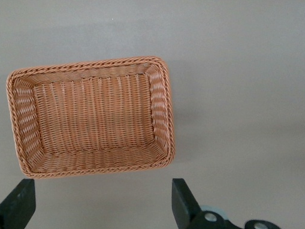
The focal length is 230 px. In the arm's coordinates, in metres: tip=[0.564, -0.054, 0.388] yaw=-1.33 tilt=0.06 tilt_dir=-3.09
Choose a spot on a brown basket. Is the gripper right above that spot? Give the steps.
Brown basket: at (86, 63)
Where the gripper would land: (115, 99)
Offset right in the image: about -0.059 m
Offset up in the image: about 0.083 m
Image right, in the arm's axes = (cos(yaw), sin(yaw)) = (cos(-1.33), sin(-1.33)) = (0.238, -0.971)
Image up, in the arm's axes = (-sin(yaw), cos(yaw)) = (0.971, 0.238)
Move = offset right * image right + offset up * image up = -0.059 * (0.238, -0.971) + 0.083 * (0.971, 0.238) = (0.067, 0.077) m
New position = tip + move = (0.564, -0.054) + (0.067, 0.077) = (0.631, 0.023) m
Length of the move = sqrt(0.067^2 + 0.077^2) = 0.102 m
Lined up (within 0.02 m)? 0.102 >= 0.02, so no
